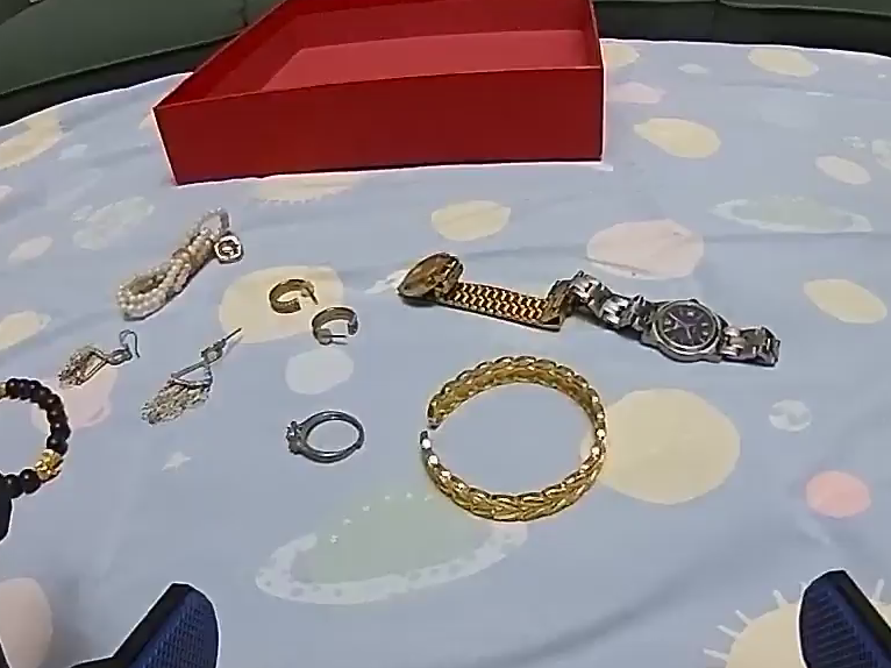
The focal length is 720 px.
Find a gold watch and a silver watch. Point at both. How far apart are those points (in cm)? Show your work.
Gold watch: pixel (433, 282), depth: about 26.5 cm
Silver watch: pixel (678, 328), depth: about 24.2 cm
Offset in the image plane: about 8.8 cm
Depth offset = 26.5 - 24.2 = 2.3 cm
Distance = sqrt(offset in the image plane^2 + depth offset^2) = sqrt(8.8^2 + 2.3^2) = 9.1 cm
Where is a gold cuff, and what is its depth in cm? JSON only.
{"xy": [504, 370], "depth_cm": 23.8}
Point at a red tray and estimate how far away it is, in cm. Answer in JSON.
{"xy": [440, 44], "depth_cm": 50.6}
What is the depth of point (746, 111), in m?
0.388
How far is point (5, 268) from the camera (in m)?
0.330
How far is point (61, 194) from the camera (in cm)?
38.7
